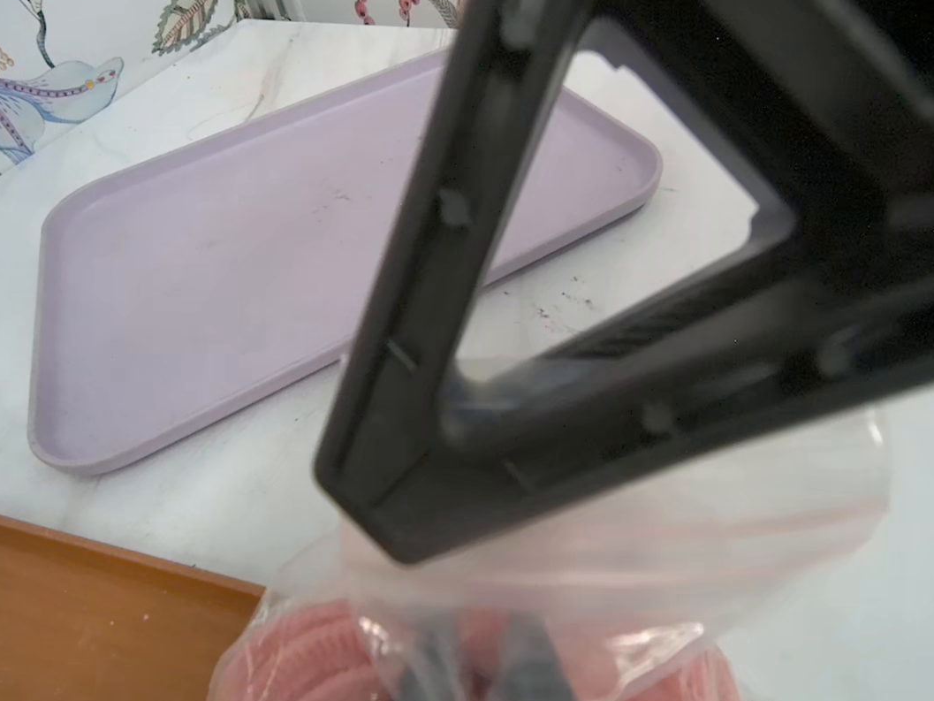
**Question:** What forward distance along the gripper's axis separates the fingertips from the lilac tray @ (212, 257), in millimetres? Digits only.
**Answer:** 228

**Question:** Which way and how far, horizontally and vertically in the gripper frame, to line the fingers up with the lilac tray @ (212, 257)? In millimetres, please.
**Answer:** left: 143, then down: 33

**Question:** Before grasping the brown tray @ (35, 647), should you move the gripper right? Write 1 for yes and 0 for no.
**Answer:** 0

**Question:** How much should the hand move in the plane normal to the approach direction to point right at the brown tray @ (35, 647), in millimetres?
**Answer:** left: 140, then down: 86

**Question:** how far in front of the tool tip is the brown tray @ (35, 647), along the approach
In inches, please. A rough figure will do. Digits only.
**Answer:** 2

